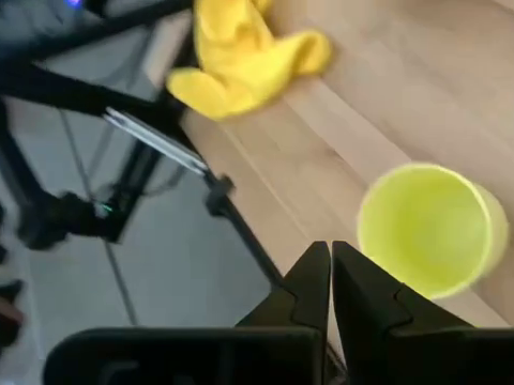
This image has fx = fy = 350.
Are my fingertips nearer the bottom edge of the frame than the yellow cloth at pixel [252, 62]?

Yes

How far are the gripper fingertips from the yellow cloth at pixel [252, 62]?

~367mm

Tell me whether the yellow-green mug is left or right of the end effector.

Right

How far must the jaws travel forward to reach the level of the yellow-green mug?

~174mm

